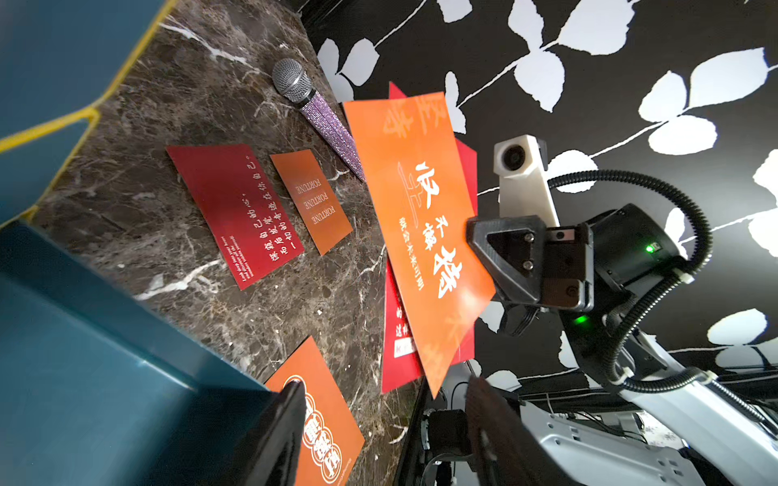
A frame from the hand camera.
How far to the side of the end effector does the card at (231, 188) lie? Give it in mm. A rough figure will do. left: 162
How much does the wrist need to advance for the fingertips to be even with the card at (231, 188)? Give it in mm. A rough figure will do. 221
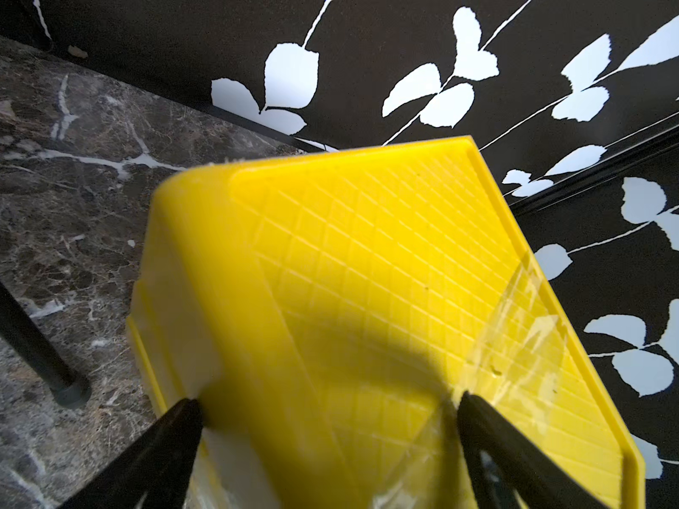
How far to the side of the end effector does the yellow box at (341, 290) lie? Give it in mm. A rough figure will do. right: 5
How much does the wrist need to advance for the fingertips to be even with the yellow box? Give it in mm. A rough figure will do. 13
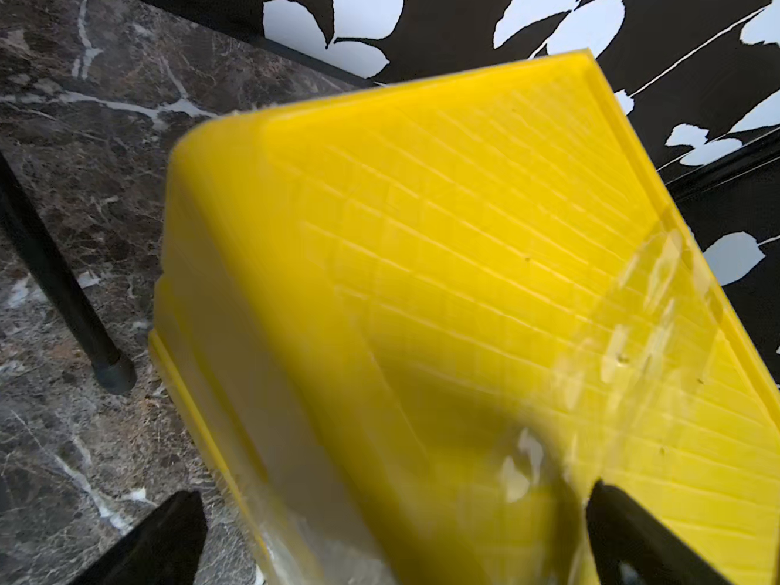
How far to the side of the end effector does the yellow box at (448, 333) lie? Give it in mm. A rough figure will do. right: 14
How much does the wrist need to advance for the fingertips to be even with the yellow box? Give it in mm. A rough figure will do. 15
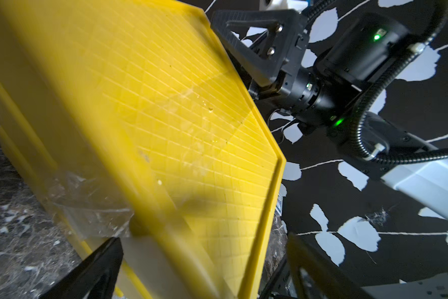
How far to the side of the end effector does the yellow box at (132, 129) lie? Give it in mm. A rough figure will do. left: 37
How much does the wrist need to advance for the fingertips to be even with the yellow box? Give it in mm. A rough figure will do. 22
